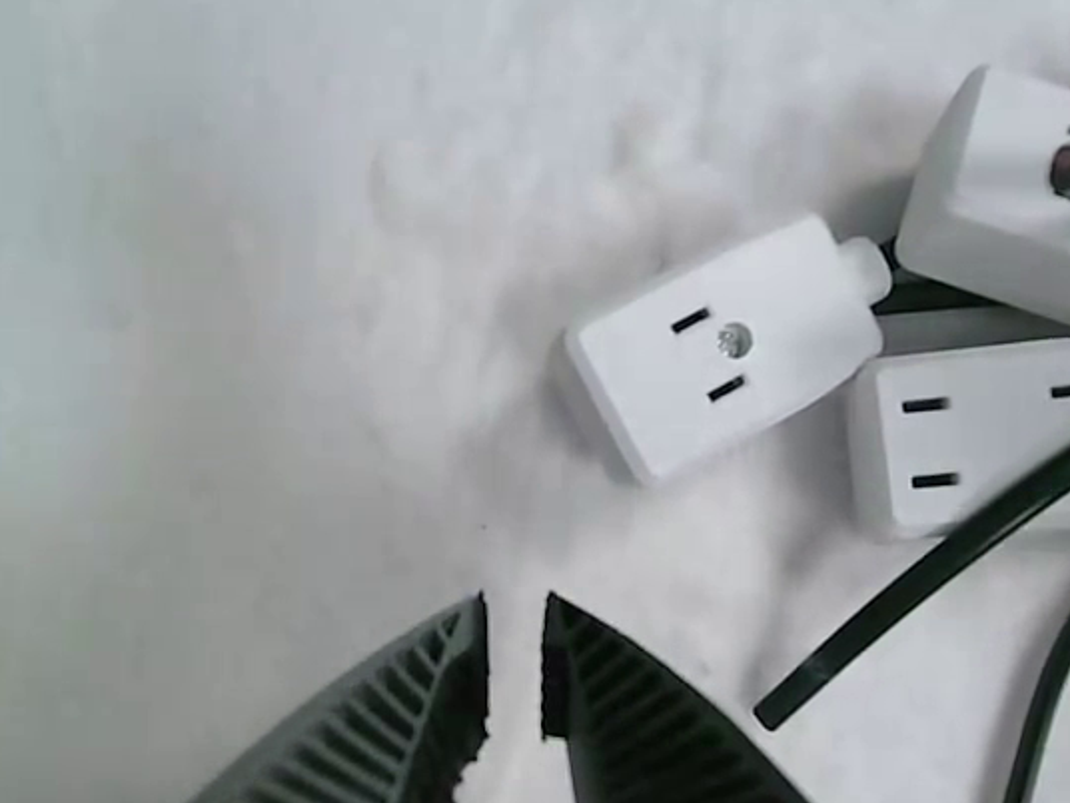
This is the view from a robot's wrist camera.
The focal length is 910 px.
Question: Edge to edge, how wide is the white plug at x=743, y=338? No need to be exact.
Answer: Approximately 24 mm.

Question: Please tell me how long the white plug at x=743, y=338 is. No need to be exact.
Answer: Approximately 50 mm.

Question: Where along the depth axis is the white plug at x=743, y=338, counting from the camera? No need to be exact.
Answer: Approximately 126 mm.

